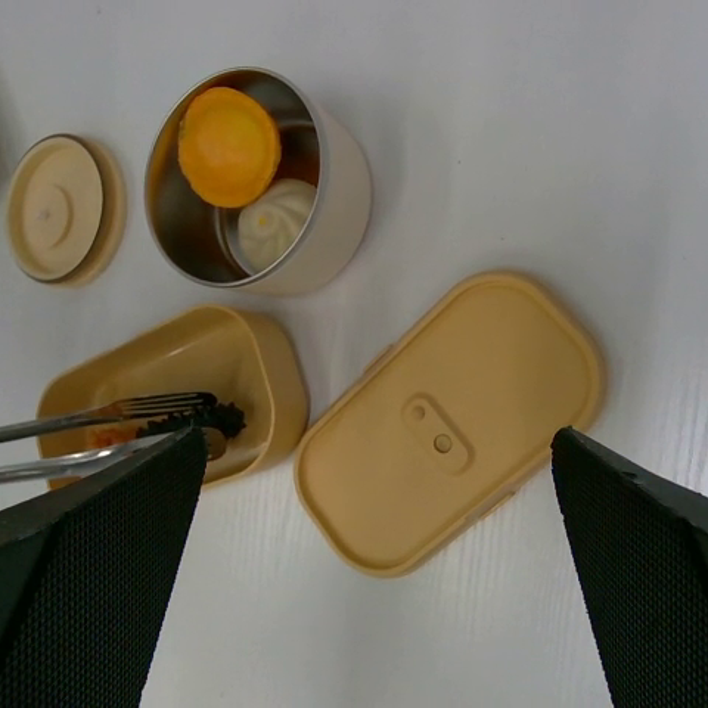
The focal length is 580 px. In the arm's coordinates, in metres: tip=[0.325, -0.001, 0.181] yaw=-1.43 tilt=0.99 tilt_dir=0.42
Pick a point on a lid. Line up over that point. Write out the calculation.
Lid: pixel (453, 416)
Spot straight below the gripper: (498, 416)
Error right in the image ≈ -0.024 m
Error up in the image ≈ -0.002 m
Image right, in the arm's axes = (cos(yaw), sin(yaw)) = (cos(-1.43), sin(-1.43)) = (0.140, -0.990)
Image up, in the arm's axes = (-sin(yaw), cos(yaw)) = (0.990, 0.140)
Move = error right × image right + error up × image up = -0.024 × (0.140, -0.990) + (-0.002) × (0.990, 0.140) = (-0.005, 0.023) m
Target = tip + move = (0.325, -0.001) + (-0.005, 0.023) = (0.320, 0.022) m
Distance to move = √((-0.005)² + 0.023²) = 0.024 m
Lined up before the move (within 0.02 m)? 0.024 ≥ 0.02, so no
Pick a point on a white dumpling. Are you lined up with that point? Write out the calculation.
White dumpling: pixel (273, 220)
Spot straight below the gripper: (498, 416)
Error right in the image ≈ -0.115 m
Error up in the image ≈ 0.104 m
Image right, in the arm's axes = (cos(yaw), sin(yaw)) = (cos(-1.43), sin(-1.43)) = (0.140, -0.990)
Image up, in the arm's axes = (-sin(yaw), cos(yaw)) = (0.990, 0.140)
Move = error right × image right + error up × image up = -0.115 × (0.140, -0.990) + 0.104 × (0.990, 0.140) = (0.087, 0.128) m
Target = tip + move = (0.325, -0.001) + (0.087, 0.128) = (0.412, 0.127) m
Distance to move = √(0.087² + 0.128²) = 0.155 m
Lined up (within 0.02 m)? 0.155 ≥ 0.02, so no
